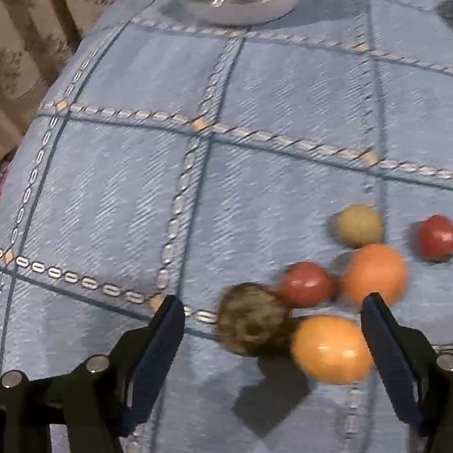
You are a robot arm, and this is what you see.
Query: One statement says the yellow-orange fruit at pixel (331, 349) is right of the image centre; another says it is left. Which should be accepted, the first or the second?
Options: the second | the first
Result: the first
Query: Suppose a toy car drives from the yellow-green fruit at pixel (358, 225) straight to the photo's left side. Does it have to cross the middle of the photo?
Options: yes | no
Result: yes
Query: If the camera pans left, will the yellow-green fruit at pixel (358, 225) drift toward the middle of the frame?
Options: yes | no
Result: no
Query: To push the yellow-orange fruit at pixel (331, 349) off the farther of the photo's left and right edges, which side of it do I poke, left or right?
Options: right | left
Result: right
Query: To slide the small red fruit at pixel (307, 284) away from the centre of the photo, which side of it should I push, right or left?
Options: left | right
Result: left
